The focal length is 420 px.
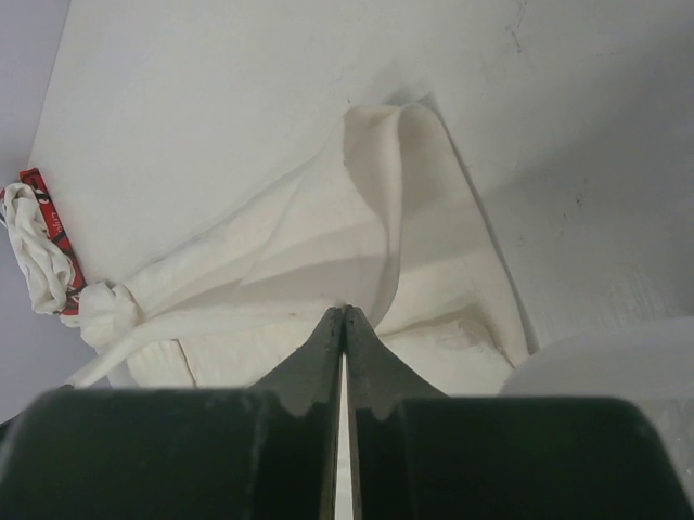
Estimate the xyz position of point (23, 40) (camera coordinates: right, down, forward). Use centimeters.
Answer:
(-33.7, -23.3, 43.5)

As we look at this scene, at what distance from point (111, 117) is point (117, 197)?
97mm

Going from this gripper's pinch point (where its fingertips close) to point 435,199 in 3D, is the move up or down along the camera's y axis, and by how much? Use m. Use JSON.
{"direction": "up", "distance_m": 0.049}

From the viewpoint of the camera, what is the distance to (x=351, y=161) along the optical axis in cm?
22.1

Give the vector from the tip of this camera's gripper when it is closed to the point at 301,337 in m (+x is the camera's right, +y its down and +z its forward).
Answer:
(-0.033, 0.035, 0.163)

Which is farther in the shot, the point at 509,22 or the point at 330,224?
the point at 330,224

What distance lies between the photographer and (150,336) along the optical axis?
51.5 cm

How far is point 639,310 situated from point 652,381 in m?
0.029

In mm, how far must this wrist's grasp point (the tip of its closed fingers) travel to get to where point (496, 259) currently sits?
84

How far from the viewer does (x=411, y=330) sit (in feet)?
0.779

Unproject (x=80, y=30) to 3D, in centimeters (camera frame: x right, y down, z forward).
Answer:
(-26.3, -23.1, 41.2)

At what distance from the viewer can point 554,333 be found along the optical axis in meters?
0.185

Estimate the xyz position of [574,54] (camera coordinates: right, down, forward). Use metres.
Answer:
(0.080, -0.075, 0.149)

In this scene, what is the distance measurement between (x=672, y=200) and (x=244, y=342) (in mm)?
322

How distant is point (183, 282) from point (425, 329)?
0.284 metres

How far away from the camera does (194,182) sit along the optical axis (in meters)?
0.356

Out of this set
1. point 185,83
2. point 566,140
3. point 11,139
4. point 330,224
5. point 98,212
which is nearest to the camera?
point 566,140

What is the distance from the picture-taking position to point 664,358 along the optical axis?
0.158 meters

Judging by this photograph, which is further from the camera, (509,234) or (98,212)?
(98,212)

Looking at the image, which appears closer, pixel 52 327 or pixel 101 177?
pixel 101 177

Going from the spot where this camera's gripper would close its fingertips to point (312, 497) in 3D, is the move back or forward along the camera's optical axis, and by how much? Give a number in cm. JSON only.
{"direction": "back", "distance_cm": 9.2}

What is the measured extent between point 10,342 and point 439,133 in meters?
0.935

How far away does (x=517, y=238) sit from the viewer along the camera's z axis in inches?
7.23

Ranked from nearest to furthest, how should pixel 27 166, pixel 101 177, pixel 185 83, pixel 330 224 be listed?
pixel 330 224 < pixel 185 83 < pixel 101 177 < pixel 27 166

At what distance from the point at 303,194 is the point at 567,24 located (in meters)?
0.157

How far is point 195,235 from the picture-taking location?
0.385m

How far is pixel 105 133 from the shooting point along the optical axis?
45.3 cm
